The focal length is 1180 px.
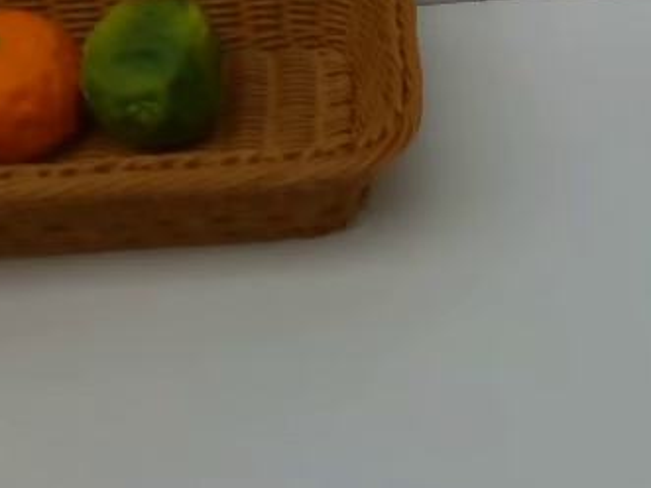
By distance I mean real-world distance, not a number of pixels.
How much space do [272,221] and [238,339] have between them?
57 mm

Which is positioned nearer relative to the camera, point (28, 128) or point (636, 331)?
point (636, 331)

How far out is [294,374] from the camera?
0.481 meters

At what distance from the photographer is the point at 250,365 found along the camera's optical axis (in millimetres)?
488

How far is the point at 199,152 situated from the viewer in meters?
0.540

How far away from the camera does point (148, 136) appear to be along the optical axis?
0.550 metres

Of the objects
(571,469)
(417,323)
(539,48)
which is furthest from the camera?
(539,48)

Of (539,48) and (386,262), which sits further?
(539,48)

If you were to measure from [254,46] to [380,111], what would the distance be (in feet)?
0.504

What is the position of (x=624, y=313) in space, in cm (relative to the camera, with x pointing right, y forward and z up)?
(12.4, 48.6, -2.9)

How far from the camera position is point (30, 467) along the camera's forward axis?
1.515ft

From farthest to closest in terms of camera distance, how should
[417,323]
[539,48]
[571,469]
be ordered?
[539,48] > [417,323] > [571,469]

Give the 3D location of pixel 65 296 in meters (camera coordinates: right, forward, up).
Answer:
(-0.114, 0.531, -0.023)

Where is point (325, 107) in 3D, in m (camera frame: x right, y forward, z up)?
(0.000, 0.601, 0.068)

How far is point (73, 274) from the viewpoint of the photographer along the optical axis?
542 millimetres

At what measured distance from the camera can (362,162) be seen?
476 millimetres

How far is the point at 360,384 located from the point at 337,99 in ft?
0.610

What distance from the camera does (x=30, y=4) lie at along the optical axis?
64.0 centimetres

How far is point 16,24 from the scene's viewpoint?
57.0 cm

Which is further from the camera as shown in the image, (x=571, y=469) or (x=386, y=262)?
(x=386, y=262)

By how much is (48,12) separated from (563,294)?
0.316 m

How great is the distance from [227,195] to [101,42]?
0.109 metres

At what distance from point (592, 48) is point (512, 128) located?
8.1 centimetres
